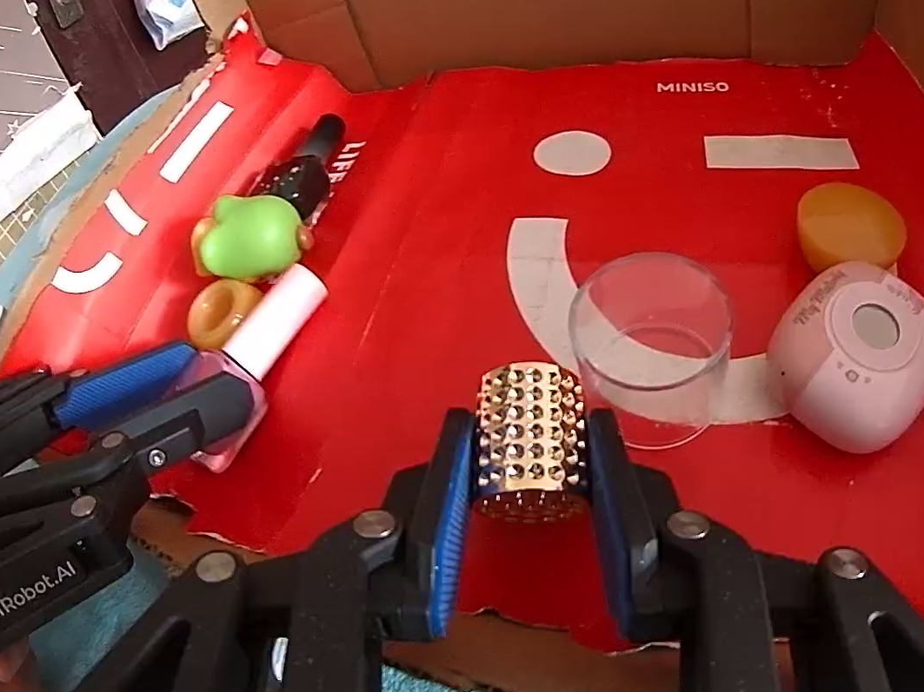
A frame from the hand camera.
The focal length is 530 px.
Input: What's the grasp width for the studded gold cylinder?
Output: ~2.2 centimeters
Input: How far away does the studded gold cylinder sit from the point where this was shot?
Output: ~10.3 centimeters
Input: Check the length of the studded gold cylinder.
Output: ~3.6 centimeters
